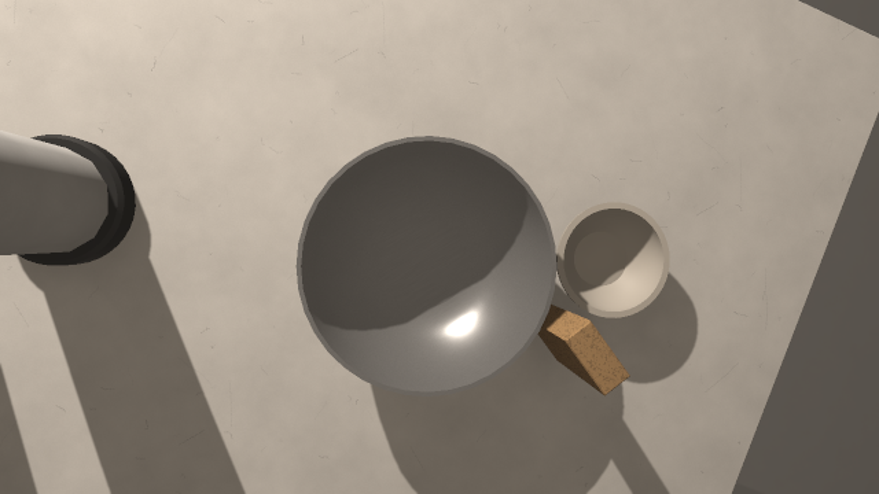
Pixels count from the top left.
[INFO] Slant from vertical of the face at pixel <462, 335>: 44 deg
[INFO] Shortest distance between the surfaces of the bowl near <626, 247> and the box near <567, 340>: 1.1cm
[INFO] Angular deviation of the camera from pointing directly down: 5 deg
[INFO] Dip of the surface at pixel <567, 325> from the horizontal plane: 90 deg
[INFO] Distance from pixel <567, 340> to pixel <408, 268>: 13.6cm
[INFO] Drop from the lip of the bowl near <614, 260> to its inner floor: 2.6cm
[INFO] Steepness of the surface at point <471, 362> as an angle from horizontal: 66 deg
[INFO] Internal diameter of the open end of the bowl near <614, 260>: 7.5cm
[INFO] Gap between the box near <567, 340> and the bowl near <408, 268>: 0.5cm
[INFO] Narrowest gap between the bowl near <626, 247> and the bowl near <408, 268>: 1.8cm
